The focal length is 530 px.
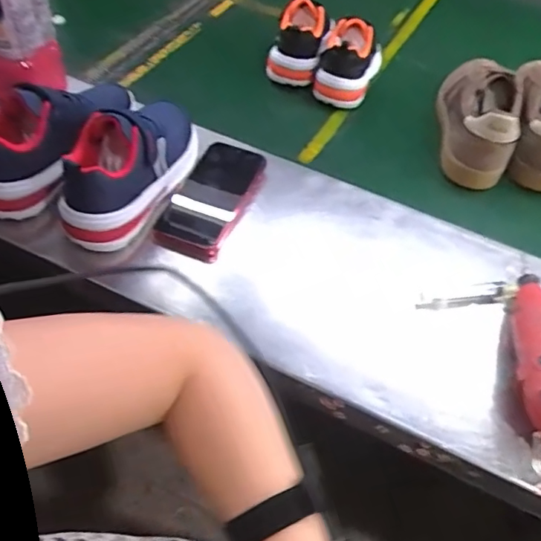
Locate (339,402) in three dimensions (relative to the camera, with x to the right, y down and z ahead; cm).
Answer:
(6.3, 12.1, 48.8)

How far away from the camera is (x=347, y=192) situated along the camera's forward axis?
0.648 meters

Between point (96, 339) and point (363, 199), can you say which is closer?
point (96, 339)

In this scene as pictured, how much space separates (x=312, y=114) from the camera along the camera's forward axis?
799 mm

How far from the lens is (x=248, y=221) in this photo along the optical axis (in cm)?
63.7

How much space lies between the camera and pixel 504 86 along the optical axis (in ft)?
2.282

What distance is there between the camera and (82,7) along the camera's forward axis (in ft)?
3.158

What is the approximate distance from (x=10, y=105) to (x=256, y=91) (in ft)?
1.286

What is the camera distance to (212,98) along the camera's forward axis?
82.9 cm

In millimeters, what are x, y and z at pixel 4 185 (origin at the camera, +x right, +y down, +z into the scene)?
(-265, -85, 531)

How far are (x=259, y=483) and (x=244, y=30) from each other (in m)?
0.704

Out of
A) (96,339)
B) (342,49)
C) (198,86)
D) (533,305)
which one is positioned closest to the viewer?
(96,339)

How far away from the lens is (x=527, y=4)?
1.059m

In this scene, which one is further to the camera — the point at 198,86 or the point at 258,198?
the point at 198,86

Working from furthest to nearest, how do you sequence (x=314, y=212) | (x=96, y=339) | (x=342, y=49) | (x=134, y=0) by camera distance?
(x=134, y=0)
(x=342, y=49)
(x=314, y=212)
(x=96, y=339)

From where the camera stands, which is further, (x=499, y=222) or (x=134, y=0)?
(x=134, y=0)

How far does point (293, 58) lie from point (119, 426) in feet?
2.025

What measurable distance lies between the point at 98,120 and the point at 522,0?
943 millimetres

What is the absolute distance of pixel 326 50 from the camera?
78.1 cm

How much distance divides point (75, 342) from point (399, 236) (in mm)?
415

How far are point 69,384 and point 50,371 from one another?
0.56 inches

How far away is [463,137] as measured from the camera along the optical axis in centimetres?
68.5

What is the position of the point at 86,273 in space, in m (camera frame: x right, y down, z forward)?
(-0.199, 0.004, 0.577)
